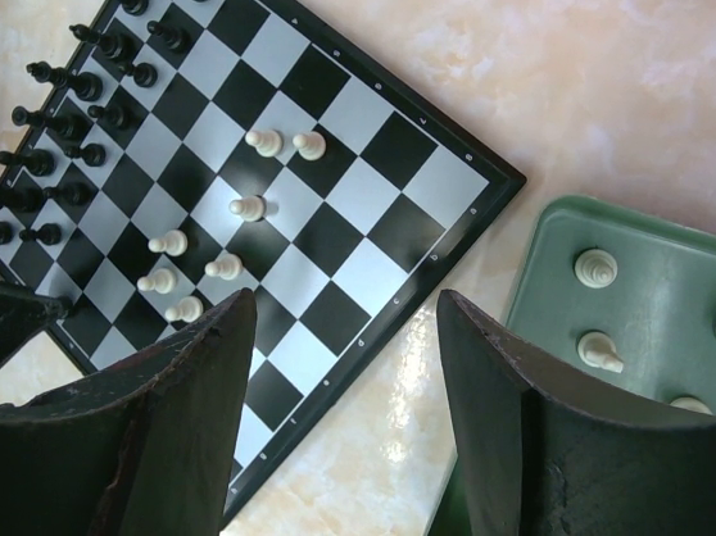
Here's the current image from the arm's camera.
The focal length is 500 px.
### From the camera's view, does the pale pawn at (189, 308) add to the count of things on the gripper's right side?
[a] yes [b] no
[b]

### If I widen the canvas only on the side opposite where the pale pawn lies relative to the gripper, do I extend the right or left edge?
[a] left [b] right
[b]

